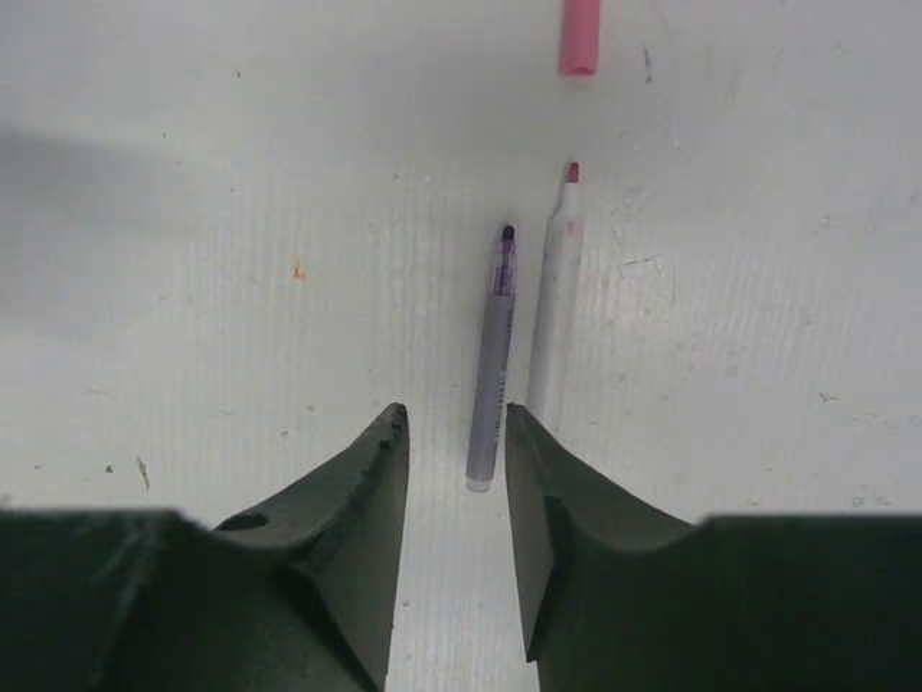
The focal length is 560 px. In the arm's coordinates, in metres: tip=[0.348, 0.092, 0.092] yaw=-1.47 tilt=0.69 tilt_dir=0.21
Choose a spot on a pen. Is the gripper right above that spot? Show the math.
Pen: at (500, 302)
Spot straight below the gripper: (477, 356)
Offset right in the picture ≈ 0.009 m
Offset up in the picture ≈ 0.021 m
Picture right, in the arm's axes = (cos(yaw), sin(yaw)) = (cos(-1.47), sin(-1.47)) = (0.101, -0.995)
Picture up, in the arm's axes = (-sin(yaw), cos(yaw)) = (0.995, 0.101)
Move = offset right * picture right + offset up * picture up = 0.009 * (0.101, -0.995) + 0.021 * (0.995, 0.101) = (0.022, -0.007) m
Goal = tip + move = (0.348, 0.092) + (0.022, -0.007) = (0.370, 0.085) m
Distance to move = sqrt(0.022^2 + (-0.007)^2) = 0.023 m
Lined up (within 0.02 m)? 0.023 >= 0.02, so no
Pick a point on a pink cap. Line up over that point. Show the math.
Pink cap: at (578, 49)
Spot straight below the gripper: (477, 356)
Offset right in the picture ≈ 0.035 m
Offset up in the picture ≈ 0.110 m
Picture right, in the arm's axes = (cos(yaw), sin(yaw)) = (cos(-1.47), sin(-1.47)) = (0.101, -0.995)
Picture up, in the arm's axes = (-sin(yaw), cos(yaw)) = (0.995, 0.101)
Move = offset right * picture right + offset up * picture up = 0.035 * (0.101, -0.995) + 0.110 * (0.995, 0.101) = (0.113, -0.024) m
Goal = tip + move = (0.348, 0.092) + (0.113, -0.024) = (0.461, 0.068) m
Distance to move = sqrt(0.113^2 + (-0.024)^2) = 0.116 m
Lined up already (within 0.02 m)? 0.116 >= 0.02, so no
